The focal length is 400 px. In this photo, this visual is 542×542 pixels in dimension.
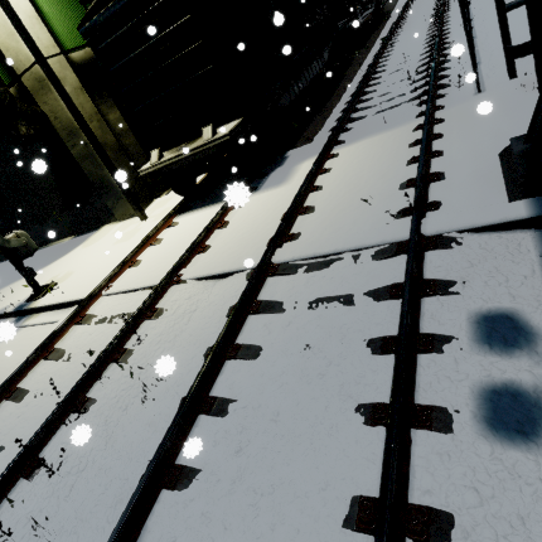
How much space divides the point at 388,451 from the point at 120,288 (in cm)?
633

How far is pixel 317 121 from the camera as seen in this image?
40.4ft

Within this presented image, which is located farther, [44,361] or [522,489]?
[44,361]

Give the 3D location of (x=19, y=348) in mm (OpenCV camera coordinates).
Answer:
(-5561, 1707, 8412)

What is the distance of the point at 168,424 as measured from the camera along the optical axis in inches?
169

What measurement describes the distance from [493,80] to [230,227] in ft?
19.5

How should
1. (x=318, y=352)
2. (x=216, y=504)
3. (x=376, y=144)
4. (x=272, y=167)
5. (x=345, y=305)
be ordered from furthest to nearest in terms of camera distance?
(x=272, y=167) → (x=376, y=144) → (x=345, y=305) → (x=318, y=352) → (x=216, y=504)

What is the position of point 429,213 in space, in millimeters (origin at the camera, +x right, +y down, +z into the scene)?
(1984, -743, 5372)

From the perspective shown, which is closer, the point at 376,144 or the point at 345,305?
the point at 345,305

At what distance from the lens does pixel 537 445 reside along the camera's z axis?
2.89 meters

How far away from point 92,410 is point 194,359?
5.03 ft

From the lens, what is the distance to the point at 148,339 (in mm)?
5949

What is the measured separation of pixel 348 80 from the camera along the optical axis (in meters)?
15.4

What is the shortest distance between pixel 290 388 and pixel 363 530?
4.74 ft

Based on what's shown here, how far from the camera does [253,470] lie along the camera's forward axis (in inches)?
137

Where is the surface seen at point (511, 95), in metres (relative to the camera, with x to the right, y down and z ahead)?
(4.09, -3.05, 7.34)

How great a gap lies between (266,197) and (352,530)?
6.65 meters

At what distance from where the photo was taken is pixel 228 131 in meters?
8.49

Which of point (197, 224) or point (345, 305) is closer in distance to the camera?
point (345, 305)

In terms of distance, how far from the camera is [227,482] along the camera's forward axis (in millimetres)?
3477

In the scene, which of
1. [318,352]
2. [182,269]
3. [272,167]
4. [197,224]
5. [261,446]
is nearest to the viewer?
[261,446]

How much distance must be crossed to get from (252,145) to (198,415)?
7179 millimetres

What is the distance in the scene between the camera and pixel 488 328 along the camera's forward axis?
12.2 feet
